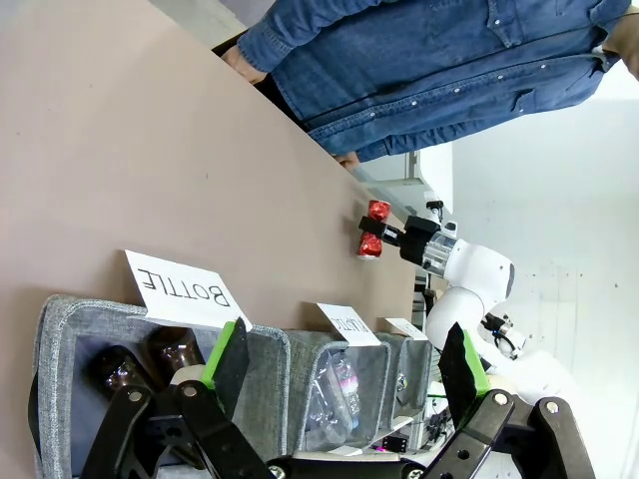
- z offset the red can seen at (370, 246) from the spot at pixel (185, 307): 425 mm.
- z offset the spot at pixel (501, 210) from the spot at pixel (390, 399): 2910 mm.
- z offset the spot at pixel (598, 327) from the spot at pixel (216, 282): 2312 mm.
